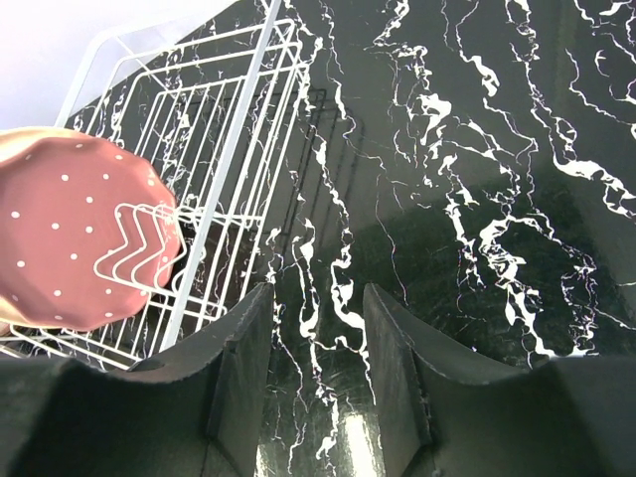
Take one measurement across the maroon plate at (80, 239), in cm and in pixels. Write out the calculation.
Physical size ≈ 19.9 cm
Opposite edges: (91, 136), (91, 329)
Size in the image = 329 - 136 = 193 px
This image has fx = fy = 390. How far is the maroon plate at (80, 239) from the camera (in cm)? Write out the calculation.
Depth = focal length × physical size / size in the image = 390 × 19.9 / 193 = 40.2 cm
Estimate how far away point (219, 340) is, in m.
0.090
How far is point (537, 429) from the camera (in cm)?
3.8
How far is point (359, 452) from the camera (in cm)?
31.1
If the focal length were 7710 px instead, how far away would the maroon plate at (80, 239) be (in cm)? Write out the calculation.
Depth = focal length × physical size / size in the image = 7710 × 19.9 / 193 = 795.0 cm
